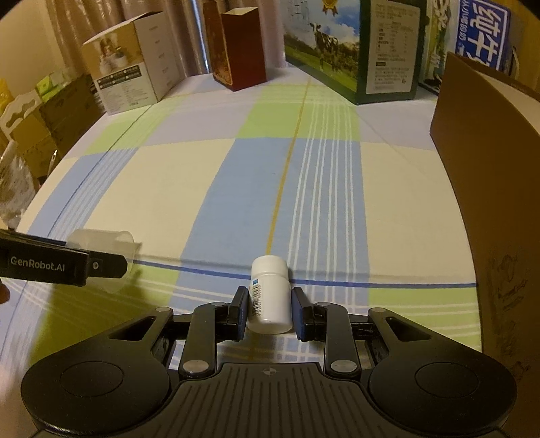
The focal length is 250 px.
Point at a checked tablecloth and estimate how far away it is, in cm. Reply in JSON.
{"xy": [253, 168], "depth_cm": 24.6}
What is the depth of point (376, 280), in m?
0.165
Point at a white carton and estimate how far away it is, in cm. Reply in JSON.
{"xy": [135, 74], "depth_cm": 34.3}
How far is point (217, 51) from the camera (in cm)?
33.7
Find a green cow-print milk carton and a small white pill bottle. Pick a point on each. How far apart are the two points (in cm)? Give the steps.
Green cow-print milk carton: pixel (354, 51), depth ≈ 25.0 cm
Small white pill bottle: pixel (270, 296), depth ≈ 13.0 cm
Gap across the image ≈ 29.1 cm
Depth gap = 25.0 - 13.0 = 12.0 cm
Total distance = sqrt(gap across the image^2 + depth gap^2) = sqrt(29.1^2 + 12.0^2) = 31.5 cm
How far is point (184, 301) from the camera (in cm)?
17.2
